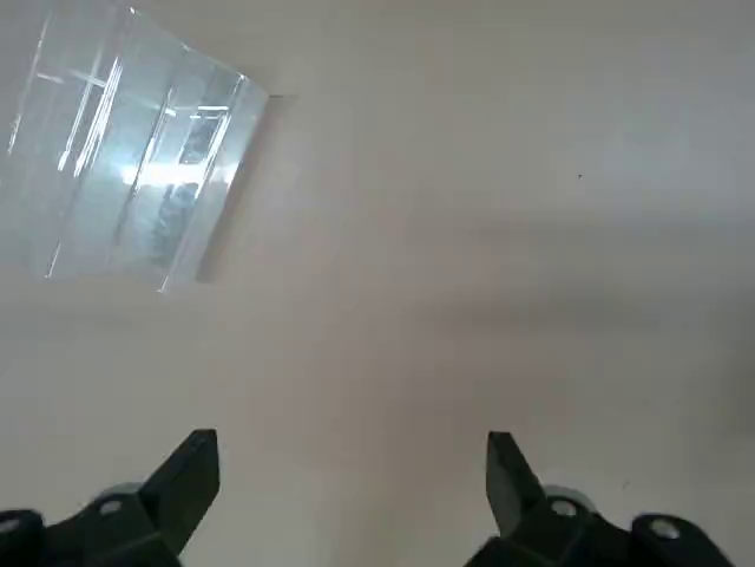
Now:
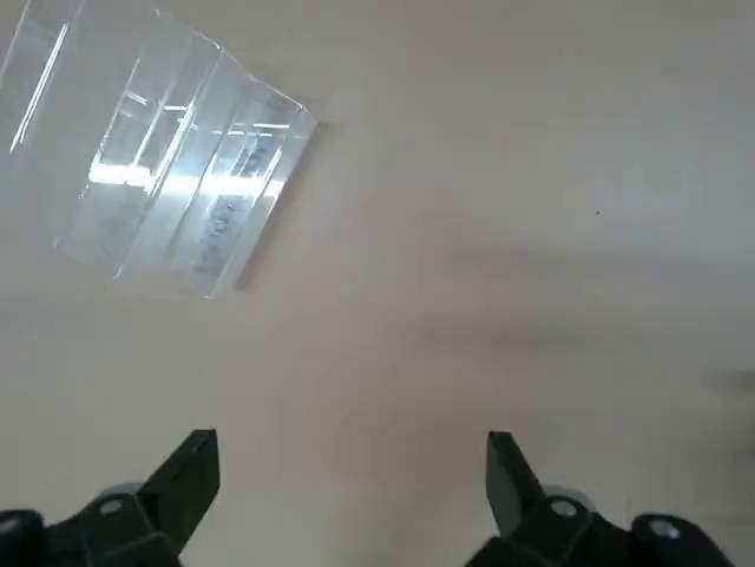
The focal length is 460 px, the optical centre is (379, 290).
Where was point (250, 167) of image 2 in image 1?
[193, 146]
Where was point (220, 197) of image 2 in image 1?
[164, 182]
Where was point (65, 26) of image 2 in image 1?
out of view
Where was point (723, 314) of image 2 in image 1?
[720, 277]
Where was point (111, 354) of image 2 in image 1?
[65, 358]
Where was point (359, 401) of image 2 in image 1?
[332, 392]
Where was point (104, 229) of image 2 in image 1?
[42, 225]
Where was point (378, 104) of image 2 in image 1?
[328, 67]
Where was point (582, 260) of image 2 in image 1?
[563, 227]
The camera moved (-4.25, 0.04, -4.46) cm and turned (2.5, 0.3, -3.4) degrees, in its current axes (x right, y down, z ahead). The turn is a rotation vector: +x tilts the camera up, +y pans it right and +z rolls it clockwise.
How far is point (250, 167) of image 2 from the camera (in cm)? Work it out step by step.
Same point in image 1: (193, 146)
Lens distortion: small
Corrected for the turn = (193, 146) rotated by (-2.5, -0.3, 3.4) degrees = (201, 157)
Disparity in x = 201 - 250 = -49 px
Pixels from centre = 201 - 379 = -178 px
Depth = (focal length * move right - pixels from centre * move ahead) / disparity = (460 * (-4.25) - (-178) * (-4.46)) / (-49) = (-1955 - 793.88) / (-49) = -2748.88 / (-49) = 56.1 cm
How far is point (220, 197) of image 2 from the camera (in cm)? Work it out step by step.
Same point in image 1: (164, 182)
Lens distortion: small
Corrected for the turn = (164, 182) rotated by (-2.5, -0.3, 3.4) degrees = (169, 190)
Disparity in x = 169 - 220 = -51 px
Pixels from centre = 169 - 379 = -210 px
Depth = (focal length * move right - pixels from centre * move ahead) / disparity = (460 * (-4.25) - (-210) * (-4.46)) / (-51) = (-1955 - 936.6) / (-51) = -2891.6 / (-51) = 56.7 cm
